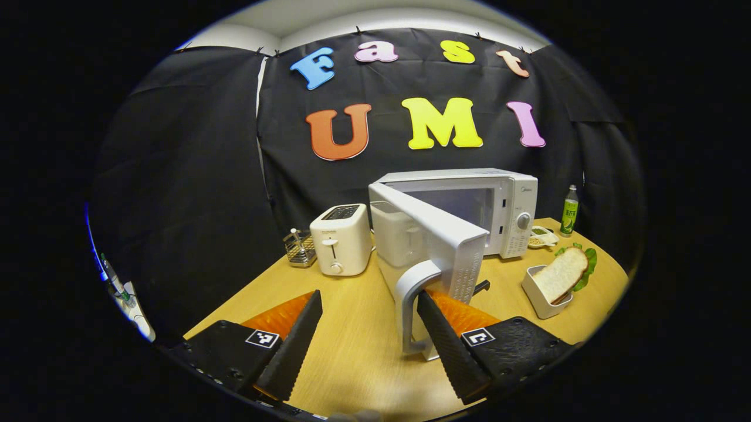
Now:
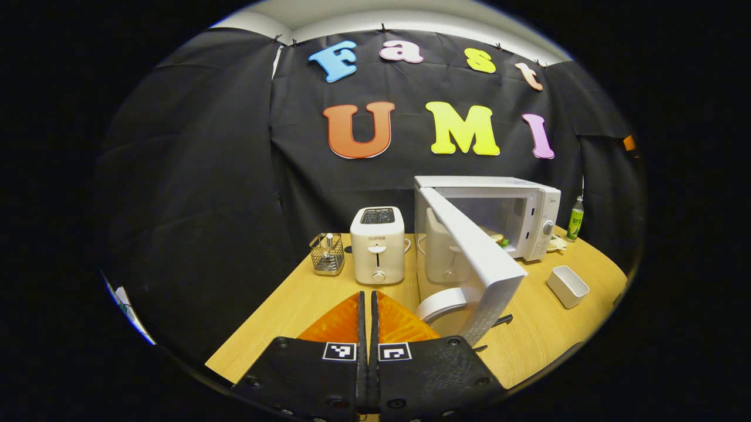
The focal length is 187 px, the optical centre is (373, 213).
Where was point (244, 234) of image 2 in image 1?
[240, 233]
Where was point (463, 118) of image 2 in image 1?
[441, 112]
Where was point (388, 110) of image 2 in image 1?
[364, 111]
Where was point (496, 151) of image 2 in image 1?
[479, 142]
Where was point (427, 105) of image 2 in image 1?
[403, 103]
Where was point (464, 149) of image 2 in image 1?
[444, 142]
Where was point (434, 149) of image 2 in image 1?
[411, 145]
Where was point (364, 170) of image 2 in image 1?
[344, 171]
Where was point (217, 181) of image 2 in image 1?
[214, 187]
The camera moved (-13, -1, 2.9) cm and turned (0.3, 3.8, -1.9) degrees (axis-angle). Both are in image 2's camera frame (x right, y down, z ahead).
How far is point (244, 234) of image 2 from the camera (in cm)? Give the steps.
Match in image 1: (240, 233)
Lens distortion: too large to triangulate
Estimated depth ≈ 58.7 cm
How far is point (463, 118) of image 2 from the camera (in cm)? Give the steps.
Match in image 1: (441, 112)
Lens distortion: too large to triangulate
Estimated depth ≈ 67.7 cm
